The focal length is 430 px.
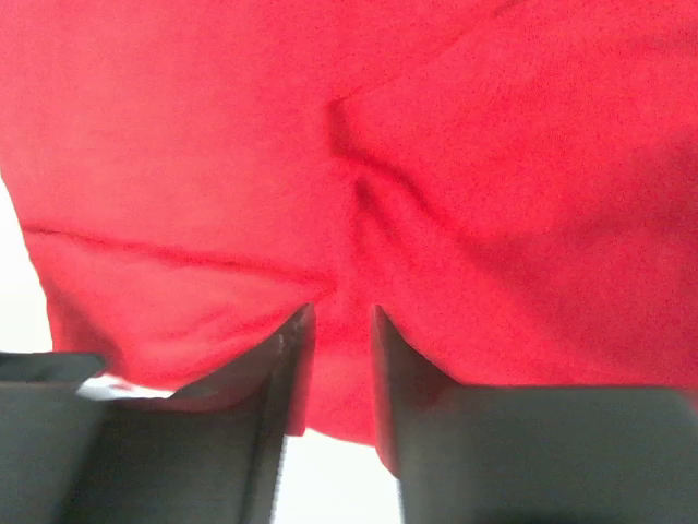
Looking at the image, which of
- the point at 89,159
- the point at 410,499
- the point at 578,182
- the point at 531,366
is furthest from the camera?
the point at 89,159

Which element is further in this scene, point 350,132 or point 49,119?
point 49,119

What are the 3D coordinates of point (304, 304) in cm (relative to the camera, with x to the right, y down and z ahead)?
(-3.1, 2.6, 24.7)

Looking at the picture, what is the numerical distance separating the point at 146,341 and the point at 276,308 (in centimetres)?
15.9

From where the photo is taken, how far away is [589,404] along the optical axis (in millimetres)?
33

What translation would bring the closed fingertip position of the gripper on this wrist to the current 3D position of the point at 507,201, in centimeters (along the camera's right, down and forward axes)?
(6.8, -4.3, 3.0)

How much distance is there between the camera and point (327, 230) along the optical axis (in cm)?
22.9

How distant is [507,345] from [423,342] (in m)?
0.04

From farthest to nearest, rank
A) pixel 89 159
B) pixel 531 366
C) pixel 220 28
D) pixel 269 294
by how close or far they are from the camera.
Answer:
pixel 89 159 → pixel 269 294 → pixel 220 28 → pixel 531 366

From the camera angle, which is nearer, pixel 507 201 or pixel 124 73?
pixel 507 201

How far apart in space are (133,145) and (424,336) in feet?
0.75

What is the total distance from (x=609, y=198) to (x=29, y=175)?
1.415 feet

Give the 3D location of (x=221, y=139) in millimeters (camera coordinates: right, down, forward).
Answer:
(-79, -69, 246)

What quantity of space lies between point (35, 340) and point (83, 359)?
15.9 cm

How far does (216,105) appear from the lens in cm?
24.0

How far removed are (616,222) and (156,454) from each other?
167 mm

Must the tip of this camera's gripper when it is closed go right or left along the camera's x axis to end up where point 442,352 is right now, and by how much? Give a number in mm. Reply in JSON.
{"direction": "right", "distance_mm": 47}

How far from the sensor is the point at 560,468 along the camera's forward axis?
0.03 m

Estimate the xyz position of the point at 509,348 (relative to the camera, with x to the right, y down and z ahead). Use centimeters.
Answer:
(6.9, 4.1, 19.4)

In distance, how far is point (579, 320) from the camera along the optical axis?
17.6 cm

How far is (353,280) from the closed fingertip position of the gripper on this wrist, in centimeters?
8.0

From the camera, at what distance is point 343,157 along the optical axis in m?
0.21

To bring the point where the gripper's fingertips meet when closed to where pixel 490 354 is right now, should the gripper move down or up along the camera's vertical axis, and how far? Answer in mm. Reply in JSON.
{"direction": "down", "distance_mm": 26}

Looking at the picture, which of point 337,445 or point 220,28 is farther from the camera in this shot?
point 337,445

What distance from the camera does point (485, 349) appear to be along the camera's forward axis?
200 millimetres

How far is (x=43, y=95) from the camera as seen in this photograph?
31.8 centimetres

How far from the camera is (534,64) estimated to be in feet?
0.52
